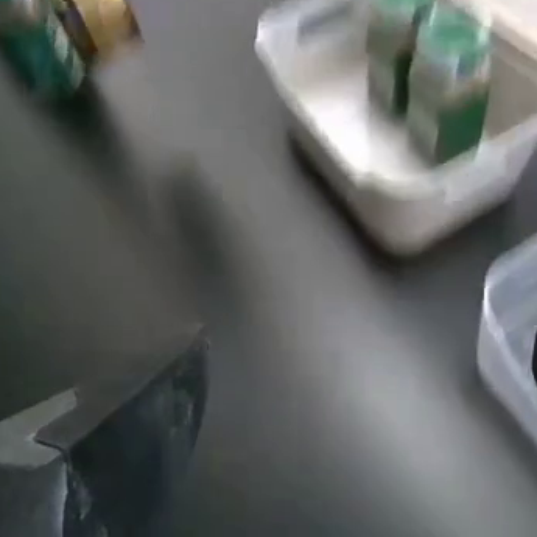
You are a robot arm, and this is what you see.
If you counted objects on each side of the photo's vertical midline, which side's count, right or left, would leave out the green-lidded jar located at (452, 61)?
left

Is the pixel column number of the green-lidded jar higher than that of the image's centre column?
yes

